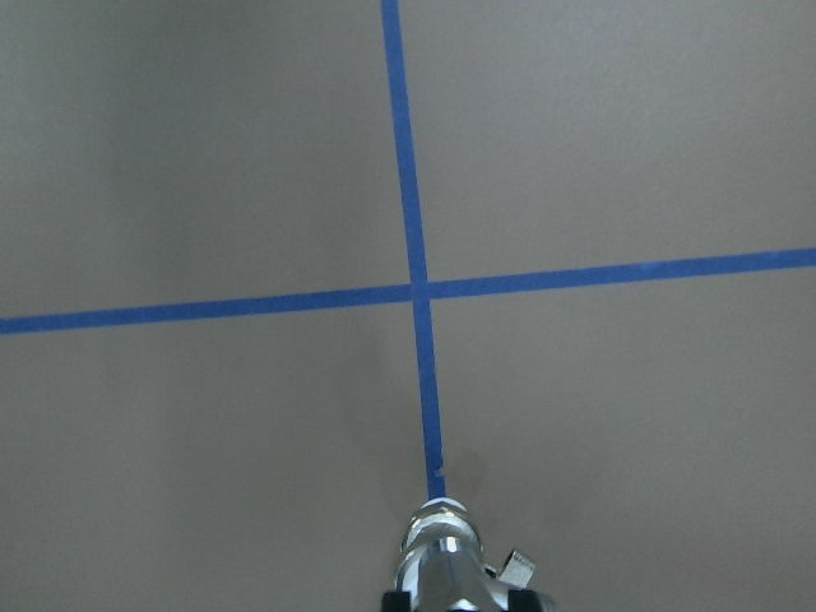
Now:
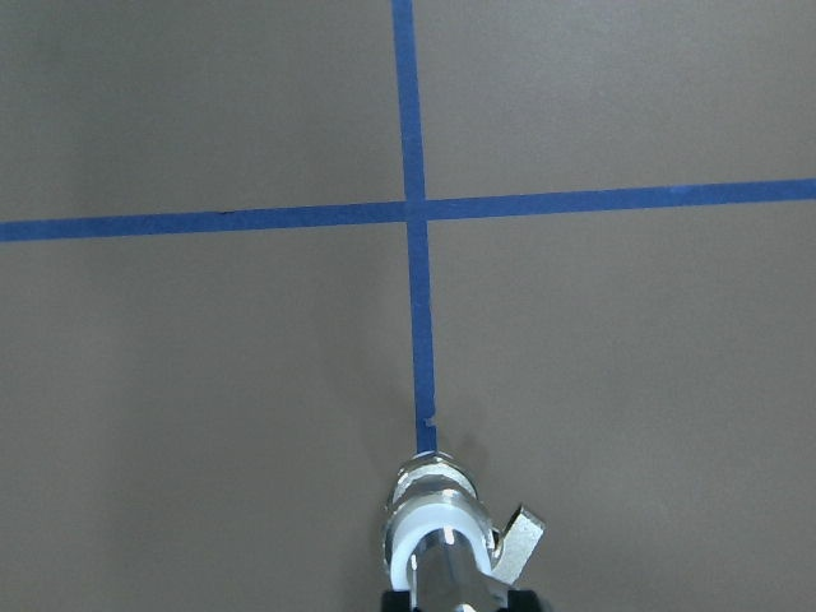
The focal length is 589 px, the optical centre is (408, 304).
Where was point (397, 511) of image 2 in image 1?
[408, 556]
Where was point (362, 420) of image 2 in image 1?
[380, 472]
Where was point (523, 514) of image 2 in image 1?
[515, 558]
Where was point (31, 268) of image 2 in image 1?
[99, 350]
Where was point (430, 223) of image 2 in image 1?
[432, 302]
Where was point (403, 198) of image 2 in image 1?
[408, 281]
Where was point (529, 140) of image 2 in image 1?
[516, 228]
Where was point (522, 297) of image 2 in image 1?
[514, 364]
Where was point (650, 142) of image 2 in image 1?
[622, 225]
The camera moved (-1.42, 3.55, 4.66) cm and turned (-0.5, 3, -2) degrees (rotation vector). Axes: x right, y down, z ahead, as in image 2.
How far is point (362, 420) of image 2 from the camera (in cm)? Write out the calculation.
Match in image 1: (380, 472)
Lens distortion: small
Without the rotation = (380, 472) rotated by (0.5, -3, 2) degrees = (343, 466)
Shift in y = 466 - 420 = 46 px
Pixels from centre = 466 - 304 = 162 px
Depth = (focal length × move down - pixels from centre × move ahead) / shift = (589 × 3.55 - 162 × 4.66) / 46 = (2090.95 - 754.92) / 46 = 1336.03 / 46 = 29.0 cm
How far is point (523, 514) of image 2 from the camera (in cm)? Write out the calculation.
Match in image 1: (515, 558)
Lens distortion: small
Without the rotation = (515, 558) rotated by (0.5, -3, 2) degrees = (474, 553)
Shift in x = 474 - 523 = -49 px
Pixels from centre = 474 - 408 = 66 px
Depth = (focal length × move right - pixels from centre × move ahead) / shift = (589 × (-1.42) - 66 × 4.66) / (-49) = (-836.38 - 307.56) / (-49) = -1143.94 / (-49) = 23.3 cm
